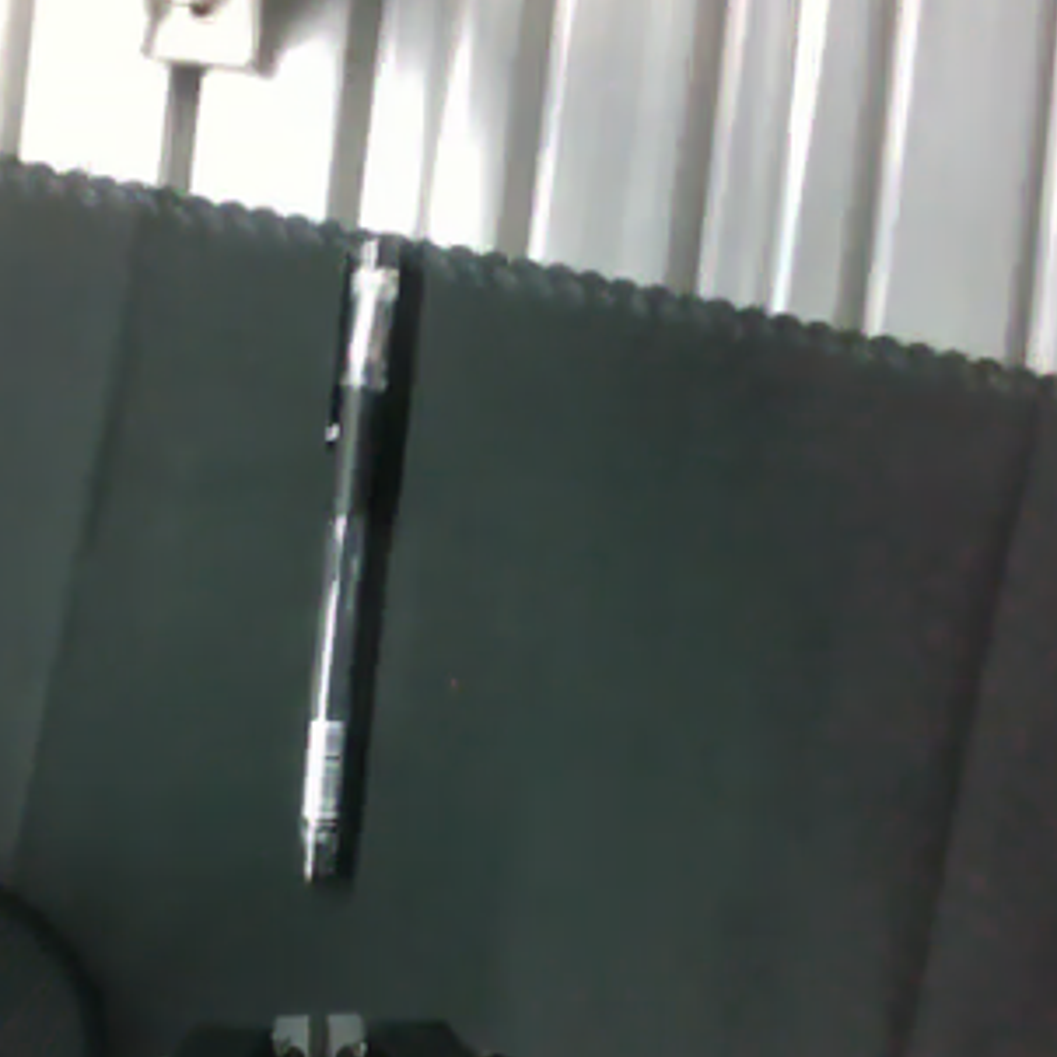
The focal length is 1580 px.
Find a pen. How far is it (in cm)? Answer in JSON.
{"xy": [341, 568], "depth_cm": 36.5}
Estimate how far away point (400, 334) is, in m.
0.37
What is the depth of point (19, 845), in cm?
36.2
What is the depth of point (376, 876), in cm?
36.2
